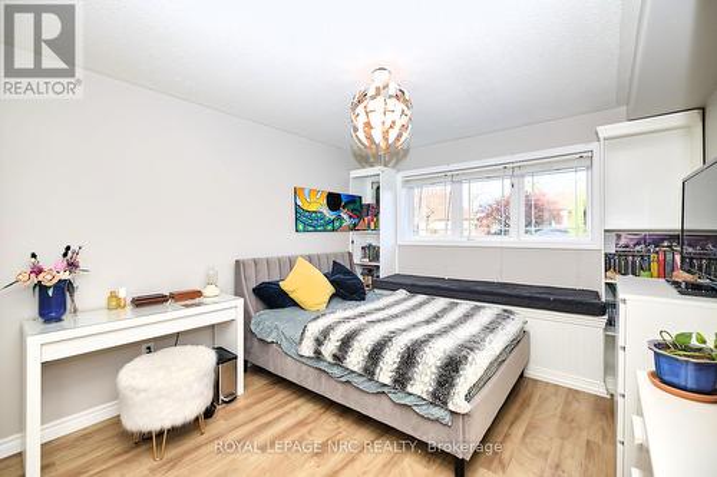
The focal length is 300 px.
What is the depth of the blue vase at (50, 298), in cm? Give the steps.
Edge pixels: (59, 280), (59, 321)
Actual span: about 26.4 cm
Span in the image = 321 - 280 = 41 px
Distance = focal length * actual span / span in the image = 300 * 26.4 / 41 = 193.2 cm
